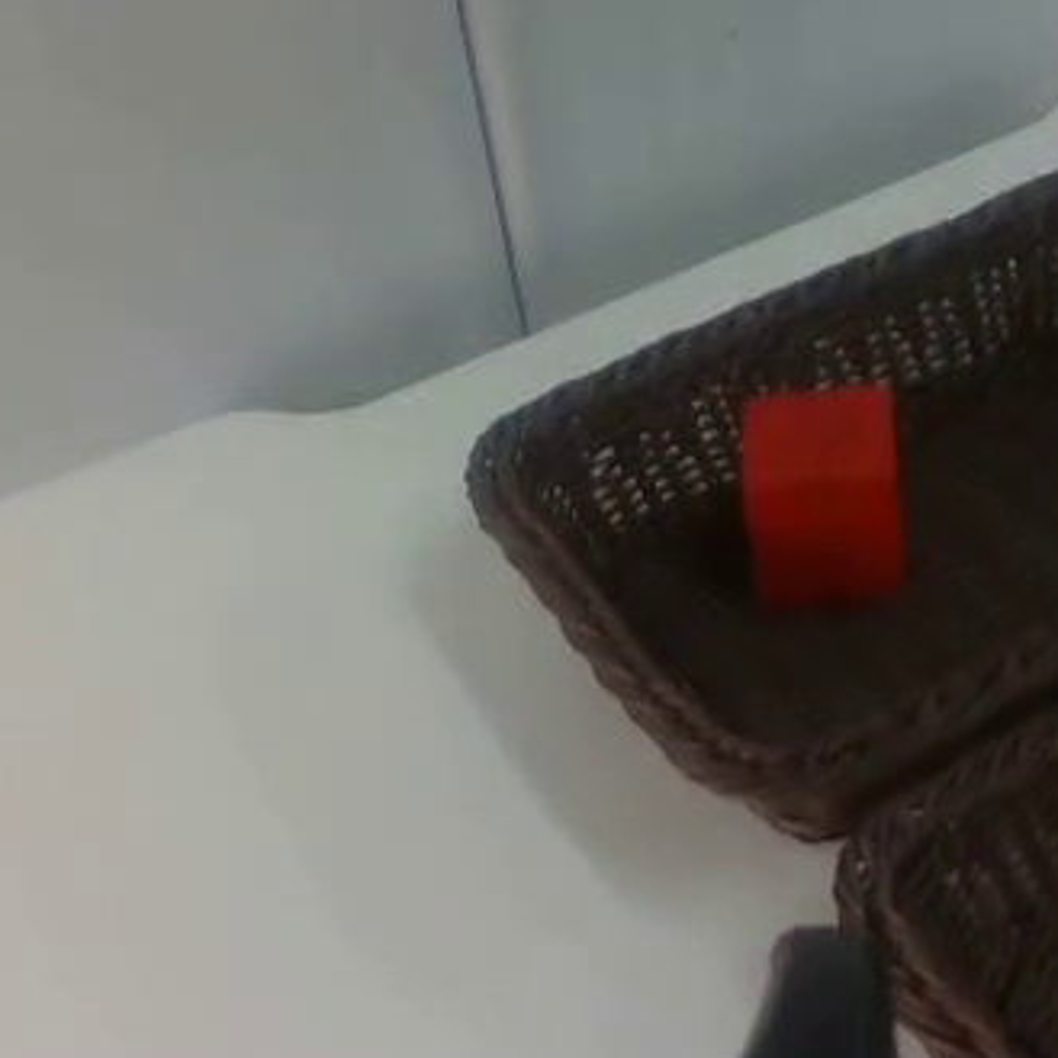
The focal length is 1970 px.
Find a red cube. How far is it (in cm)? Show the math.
Position in the image: (818, 448)
Edge pixels: (812, 394), (831, 602)
Apparent size = √((831 − 812)² + (602 − 394)²) = 209 px
Real size ≈ 6.8 cm
Depth = focal length × real size / apparent size = 1970 × 6.8 / 209 = 64.1 cm
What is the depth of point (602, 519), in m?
0.662
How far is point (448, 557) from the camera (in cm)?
69.9
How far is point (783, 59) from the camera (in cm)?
81.5
